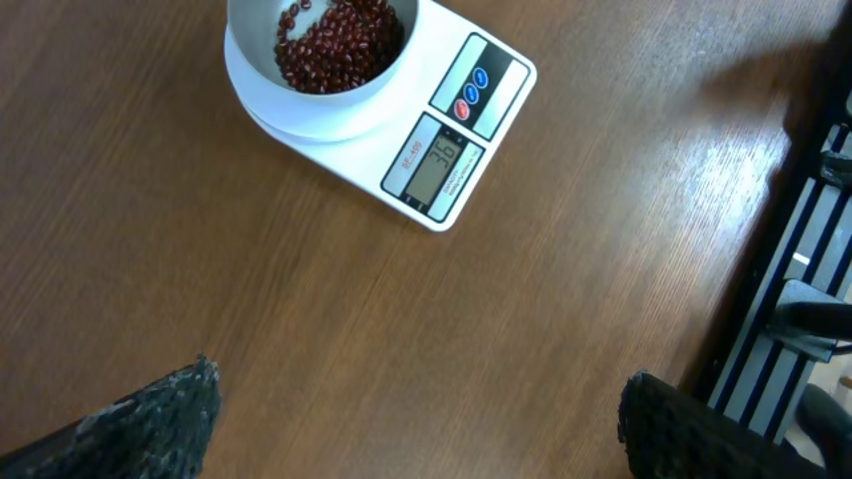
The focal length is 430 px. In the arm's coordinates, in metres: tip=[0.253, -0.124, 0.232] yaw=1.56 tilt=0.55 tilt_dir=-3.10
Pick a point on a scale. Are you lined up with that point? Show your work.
Scale: at (406, 144)
Spot straight below the gripper: (434, 311)
Offset right in the picture ≈ -0.022 m
Offset up in the picture ≈ 0.126 m
Picture right, in the arm's axes = (cos(yaw), sin(yaw)) = (cos(1.56), sin(1.56)) = (0.011, 1.000)
Picture up, in the arm's axes = (-sin(yaw), cos(yaw)) = (-1.000, 0.011)
Move = offset right × picture right + offset up × picture up = -0.022 × (0.011, 1.000) + 0.126 × (-1.000, 0.011) = (-0.126, -0.021) m
Goal = tip + move = (0.253, -0.124) + (-0.126, -0.021) = (0.127, -0.145) m
Distance to move = √((-0.126)² + (-0.021)²) = 0.128 m
Lined up (within 0.02 m)? 0.128 ≥ 0.02, so no
